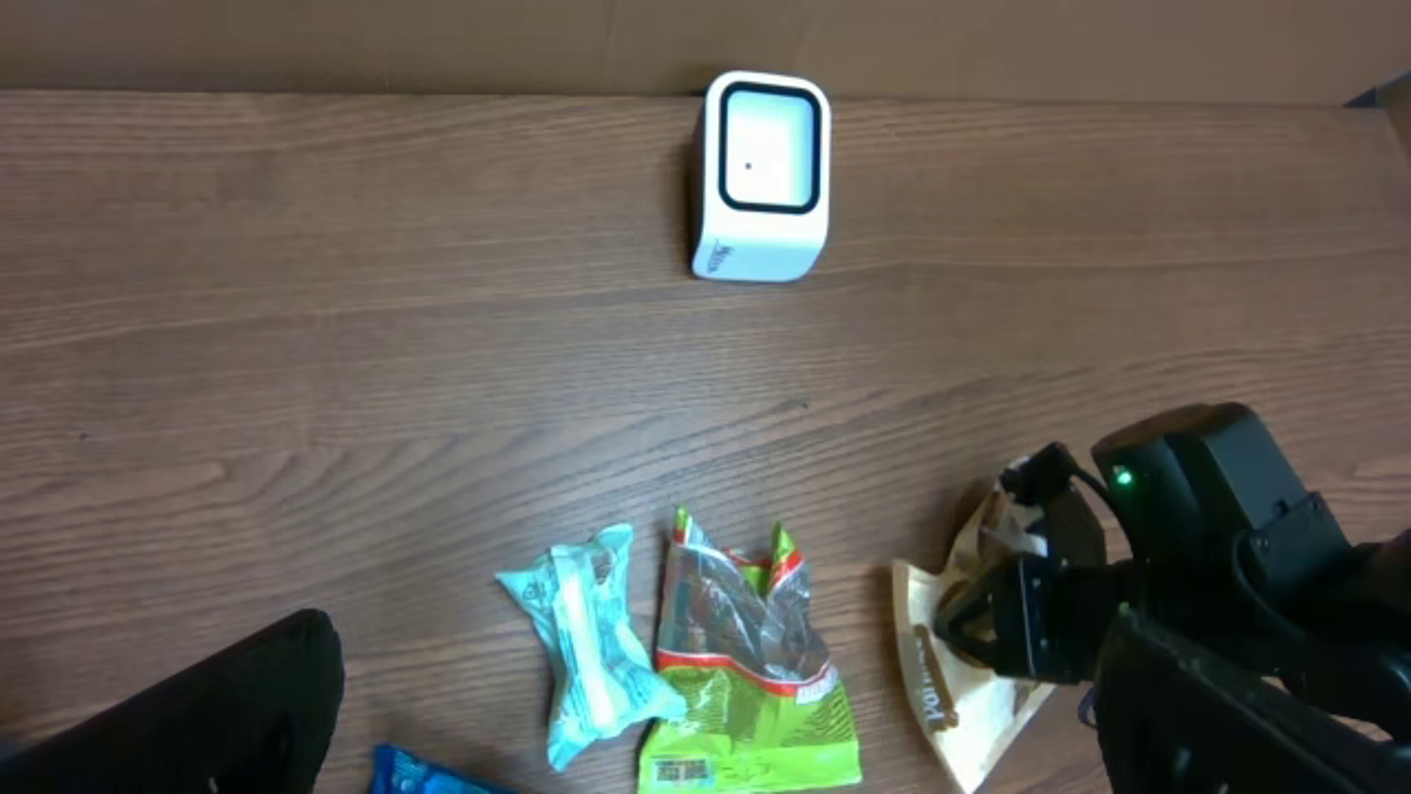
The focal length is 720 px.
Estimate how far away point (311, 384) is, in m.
0.447
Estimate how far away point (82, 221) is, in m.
0.441
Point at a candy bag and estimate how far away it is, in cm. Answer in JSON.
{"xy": [569, 587], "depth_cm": 40.8}
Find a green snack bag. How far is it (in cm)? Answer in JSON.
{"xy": [761, 737], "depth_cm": 42.9}
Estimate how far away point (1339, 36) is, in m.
0.655
